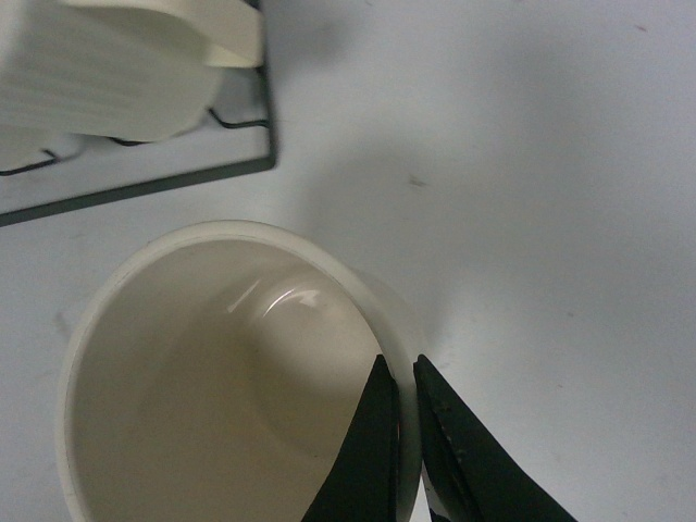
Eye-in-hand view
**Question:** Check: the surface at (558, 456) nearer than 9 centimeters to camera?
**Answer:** no

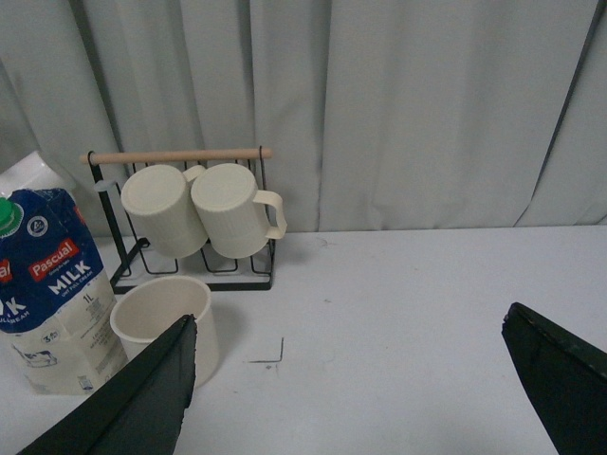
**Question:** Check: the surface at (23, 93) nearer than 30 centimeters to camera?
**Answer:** no

